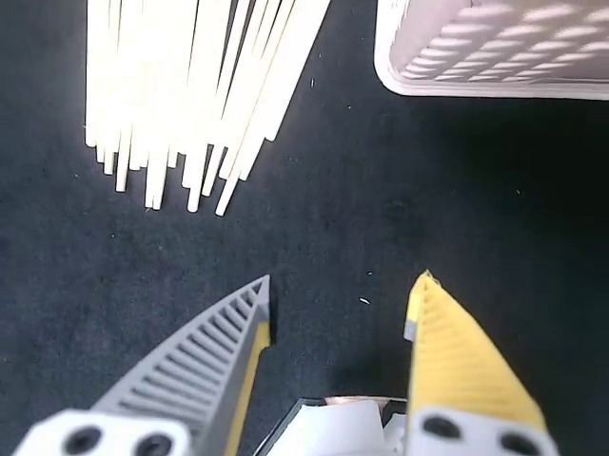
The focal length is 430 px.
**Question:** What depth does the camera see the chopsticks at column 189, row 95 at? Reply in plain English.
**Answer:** About 24.4 cm.

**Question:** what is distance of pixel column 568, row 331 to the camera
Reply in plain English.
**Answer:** Maybe 25.1 cm.

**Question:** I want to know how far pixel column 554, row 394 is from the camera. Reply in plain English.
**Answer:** 25.7 cm or so.

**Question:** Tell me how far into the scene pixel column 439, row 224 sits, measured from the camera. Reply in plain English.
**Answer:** It's about 24.8 cm away.

